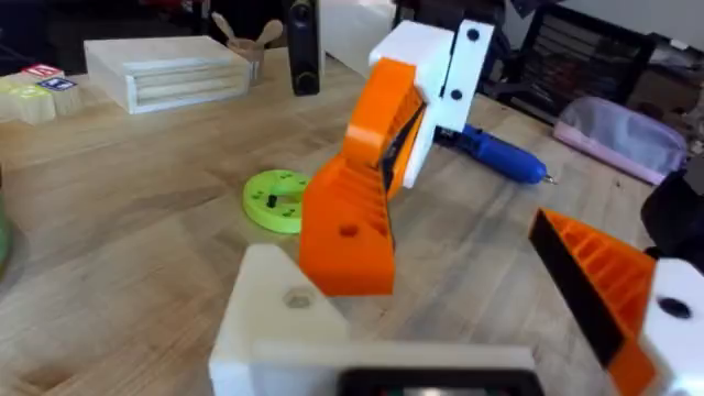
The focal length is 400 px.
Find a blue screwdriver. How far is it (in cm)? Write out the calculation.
Pixel: (507, 158)
Endpoints: (491, 168), (503, 142)
Size in pixels = √((503 - 491)² + (168 - 142)²) = 29 px
Physical size ≈ 4.4 cm
Depth = focal length × physical size / size in pixels = 400 × 4.4 / 29 = 60.7 cm
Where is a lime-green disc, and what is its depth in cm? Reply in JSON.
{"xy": [272, 198], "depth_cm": 40.6}
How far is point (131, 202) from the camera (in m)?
0.392
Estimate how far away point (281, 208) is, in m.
0.410
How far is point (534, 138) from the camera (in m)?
0.809
